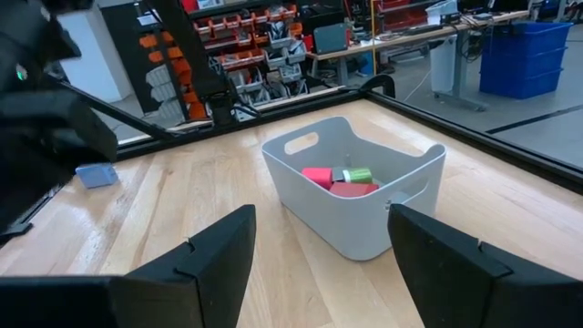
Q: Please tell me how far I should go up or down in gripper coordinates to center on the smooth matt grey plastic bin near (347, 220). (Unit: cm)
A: down 7.9
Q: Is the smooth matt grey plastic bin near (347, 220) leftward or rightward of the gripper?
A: right
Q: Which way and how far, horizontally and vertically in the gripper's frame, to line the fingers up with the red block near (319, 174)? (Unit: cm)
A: right 2.4, down 9.1
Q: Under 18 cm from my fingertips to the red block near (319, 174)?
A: no
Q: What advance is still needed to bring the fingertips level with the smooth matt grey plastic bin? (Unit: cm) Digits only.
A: 13.0
